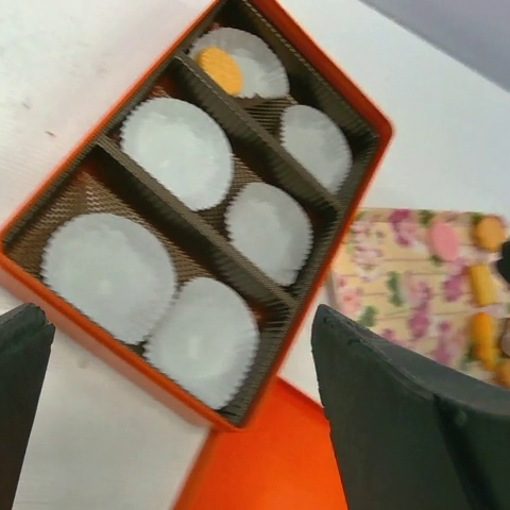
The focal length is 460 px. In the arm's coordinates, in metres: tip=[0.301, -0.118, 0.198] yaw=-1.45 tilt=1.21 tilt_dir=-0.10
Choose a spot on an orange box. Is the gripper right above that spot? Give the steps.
Orange box: pixel (99, 165)
Where the gripper would land: (51, 349)
Offset right in the image: about 0.015 m
Offset up in the image: about 0.125 m
Image right, in the arm's axes = (cos(yaw), sin(yaw)) = (cos(-1.45), sin(-1.45)) = (0.121, -0.993)
Image up, in the arm's axes = (-sin(yaw), cos(yaw)) = (0.993, 0.121)
Move = offset right * image right + offset up * image up = 0.015 * (0.121, -0.993) + 0.125 * (0.993, 0.121) = (0.126, 0.000) m
New position = tip + move = (0.301, -0.118) + (0.126, 0.000) = (0.427, -0.118) m
Length of the move = sqrt(0.126^2 + 0.000^2) = 0.126 m
Lined up (within 0.02 m)? 0.126 >= 0.02, so no
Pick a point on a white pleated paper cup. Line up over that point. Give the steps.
White pleated paper cup: pixel (108, 270)
Where the gripper would land: (51, 349)
Offset right in the image: about 0.034 m
Offset up in the image: about 0.056 m
Image right, in the arm's axes = (cos(yaw), sin(yaw)) = (cos(-1.45), sin(-1.45)) = (0.121, -0.993)
Image up, in the arm's axes = (-sin(yaw), cos(yaw)) = (0.993, 0.121)
Move = offset right * image right + offset up * image up = 0.034 * (0.121, -0.993) + 0.056 * (0.993, 0.121) = (0.060, -0.027) m
New position = tip + move = (0.301, -0.118) + (0.060, -0.027) = (0.361, -0.145) m
Length of the move = sqrt(0.060^2 + (-0.027)^2) = 0.066 m
Already lined up (within 0.02 m)? 0.066 >= 0.02, so no
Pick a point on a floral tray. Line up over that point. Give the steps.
Floral tray: pixel (402, 291)
Where the gripper would land: (51, 349)
Offset right in the image: about 0.338 m
Offset up in the image: about 0.070 m
Image right, in the arm's axes = (cos(yaw), sin(yaw)) = (cos(-1.45), sin(-1.45)) = (0.121, -0.993)
Image up, in the arm's axes = (-sin(yaw), cos(yaw)) = (0.993, 0.121)
Move = offset right * image right + offset up * image up = 0.338 * (0.121, -0.993) + 0.070 * (0.993, 0.121) = (0.110, -0.327) m
New position = tip + move = (0.301, -0.118) + (0.110, -0.327) = (0.411, -0.445) m
Length of the move = sqrt(0.110^2 + (-0.327)^2) = 0.345 m
Already lined up (within 0.02 m)? 0.345 >= 0.02, so no
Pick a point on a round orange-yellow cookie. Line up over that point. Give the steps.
Round orange-yellow cookie: pixel (218, 64)
Where the gripper would land: (51, 349)
Offset right in the image: about 0.116 m
Offset up in the image: about 0.248 m
Image right, in the arm's axes = (cos(yaw), sin(yaw)) = (cos(-1.45), sin(-1.45)) = (0.121, -0.993)
Image up, in the arm's axes = (-sin(yaw), cos(yaw)) = (0.993, 0.121)
Move = offset right * image right + offset up * image up = 0.116 * (0.121, -0.993) + 0.248 * (0.993, 0.121) = (0.260, -0.085) m
New position = tip + move = (0.301, -0.118) + (0.260, -0.085) = (0.561, -0.203) m
Length of the move = sqrt(0.260^2 + (-0.085)^2) = 0.274 m
Already lined up (within 0.02 m)? 0.274 >= 0.02, so no
